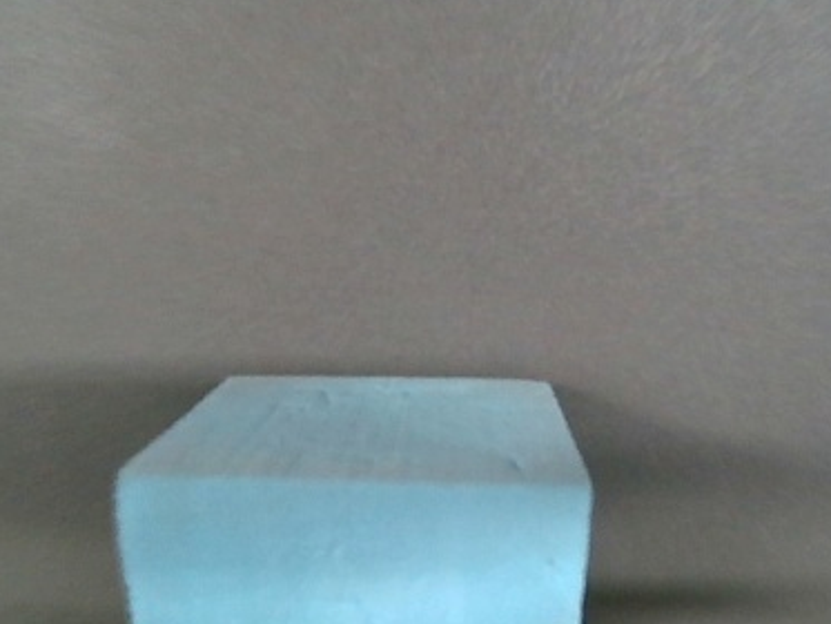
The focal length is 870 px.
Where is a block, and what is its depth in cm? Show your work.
Pixel: (353, 549)
Opposite edges: (132, 618), (580, 618)
Apparent span = 580 - 132 = 448 px
True span: about 5.4 cm
Distance = focal length * true span / apparent span = 870 * 5.4 / 448 = 10.5 cm
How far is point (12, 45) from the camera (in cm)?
16.3
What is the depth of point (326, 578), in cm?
10.2
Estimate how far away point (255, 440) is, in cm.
11.6
